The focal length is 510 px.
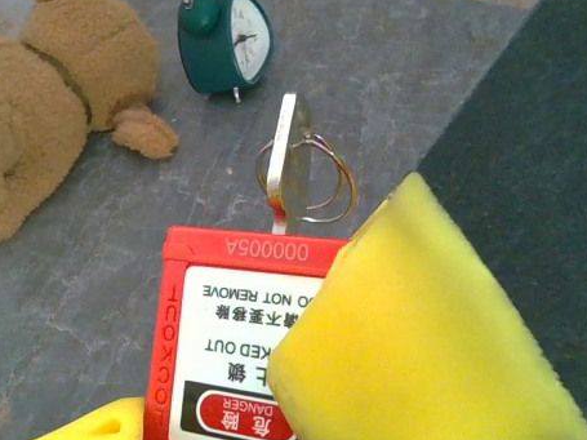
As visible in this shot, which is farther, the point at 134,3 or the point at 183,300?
the point at 134,3

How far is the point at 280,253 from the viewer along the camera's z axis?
85 mm

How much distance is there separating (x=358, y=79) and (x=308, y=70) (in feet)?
0.163

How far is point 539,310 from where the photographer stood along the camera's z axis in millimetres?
55

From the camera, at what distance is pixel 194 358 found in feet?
0.277

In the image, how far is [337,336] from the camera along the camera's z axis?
0.212 feet

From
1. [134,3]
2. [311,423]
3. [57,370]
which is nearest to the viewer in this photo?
[311,423]

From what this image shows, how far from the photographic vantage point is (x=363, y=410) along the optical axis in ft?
0.212

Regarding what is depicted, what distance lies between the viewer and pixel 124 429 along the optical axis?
0.076 meters

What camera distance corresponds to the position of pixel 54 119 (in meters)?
0.377

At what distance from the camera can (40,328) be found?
0.327 meters

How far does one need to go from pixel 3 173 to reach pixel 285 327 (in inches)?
13.83

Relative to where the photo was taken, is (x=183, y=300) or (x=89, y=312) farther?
(x=89, y=312)

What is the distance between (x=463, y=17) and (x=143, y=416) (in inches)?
21.23

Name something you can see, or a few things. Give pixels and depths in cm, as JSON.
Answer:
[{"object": "key", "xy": [289, 146], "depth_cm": 9.3}, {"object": "red padlock", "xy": [239, 365], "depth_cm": 8.2}]

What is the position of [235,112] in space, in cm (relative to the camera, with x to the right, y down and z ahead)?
(-5.3, -9.7, 46.1)

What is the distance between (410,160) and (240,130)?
0.147m

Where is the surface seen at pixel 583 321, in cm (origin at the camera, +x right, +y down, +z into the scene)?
(3.0, 1.1, 5.4)
